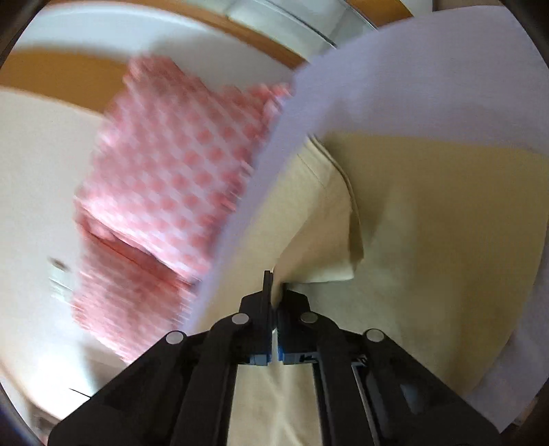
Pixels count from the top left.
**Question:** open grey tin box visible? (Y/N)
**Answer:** N

**Question:** Distance of the sheet at (x=377, y=75) from the lens? If something is missing from the image, reply "not visible".
**Answer:** Depth: 16.7 centimetres.

